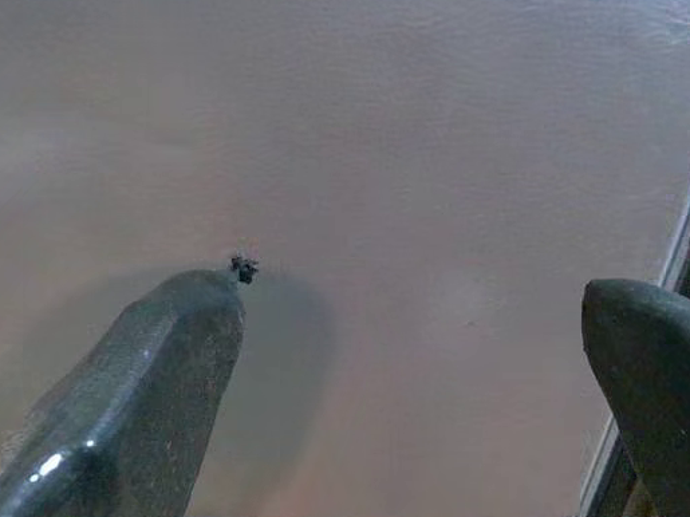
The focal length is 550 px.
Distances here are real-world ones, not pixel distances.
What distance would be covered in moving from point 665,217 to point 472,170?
8.8 cm

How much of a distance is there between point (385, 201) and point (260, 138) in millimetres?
59

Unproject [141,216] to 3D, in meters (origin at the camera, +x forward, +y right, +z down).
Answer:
(0.246, -0.090, -0.019)

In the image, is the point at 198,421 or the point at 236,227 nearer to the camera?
the point at 198,421

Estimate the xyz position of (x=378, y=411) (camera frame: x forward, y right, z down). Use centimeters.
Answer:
(28.1, 1.8, 7.8)

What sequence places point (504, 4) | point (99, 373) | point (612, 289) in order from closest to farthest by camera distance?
point (99, 373), point (612, 289), point (504, 4)

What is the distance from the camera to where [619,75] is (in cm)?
20.7

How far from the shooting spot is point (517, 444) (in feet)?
0.925

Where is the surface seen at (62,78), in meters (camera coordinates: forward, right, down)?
(0.224, -0.115, -0.073)

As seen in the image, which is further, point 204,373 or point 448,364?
point 448,364

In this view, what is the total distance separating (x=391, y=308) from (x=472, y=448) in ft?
0.304

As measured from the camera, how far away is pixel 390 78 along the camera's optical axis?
0.215 m

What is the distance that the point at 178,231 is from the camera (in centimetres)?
24.7

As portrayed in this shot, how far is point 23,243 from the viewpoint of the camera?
25.6 centimetres

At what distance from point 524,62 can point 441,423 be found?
0.179m

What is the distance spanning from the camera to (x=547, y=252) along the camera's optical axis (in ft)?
0.781

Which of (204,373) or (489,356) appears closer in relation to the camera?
(204,373)

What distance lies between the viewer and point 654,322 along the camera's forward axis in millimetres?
76

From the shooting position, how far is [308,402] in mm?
281

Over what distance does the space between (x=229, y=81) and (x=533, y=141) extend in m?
0.126

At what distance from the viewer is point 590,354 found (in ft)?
0.311

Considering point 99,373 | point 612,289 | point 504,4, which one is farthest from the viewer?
point 504,4

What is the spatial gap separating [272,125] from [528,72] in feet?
0.345
